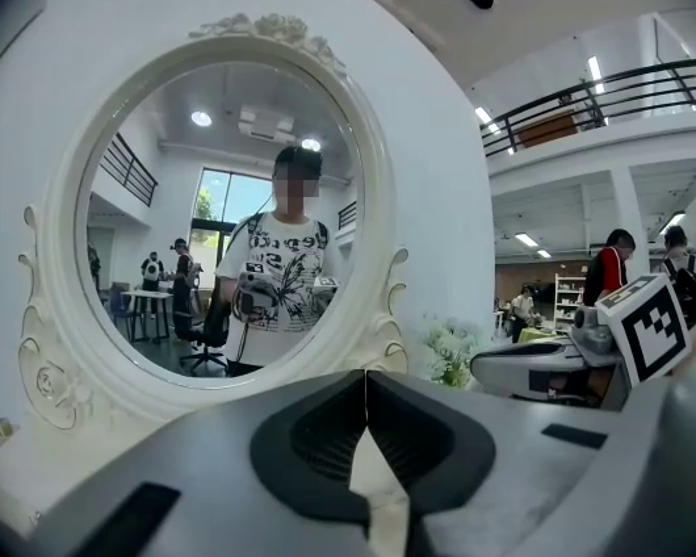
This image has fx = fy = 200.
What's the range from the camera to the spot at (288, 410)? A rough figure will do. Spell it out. seven centimetres
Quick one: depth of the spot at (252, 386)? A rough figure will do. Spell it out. twenty-four centimetres
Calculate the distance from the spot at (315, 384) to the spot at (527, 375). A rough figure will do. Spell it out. seventeen centimetres
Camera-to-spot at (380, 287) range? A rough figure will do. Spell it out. thirty-two centimetres
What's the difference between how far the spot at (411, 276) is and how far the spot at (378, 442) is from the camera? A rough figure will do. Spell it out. thirty-one centimetres
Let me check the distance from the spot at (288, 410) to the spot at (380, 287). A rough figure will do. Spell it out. twenty-six centimetres
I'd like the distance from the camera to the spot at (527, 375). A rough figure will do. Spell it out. twelve centimetres
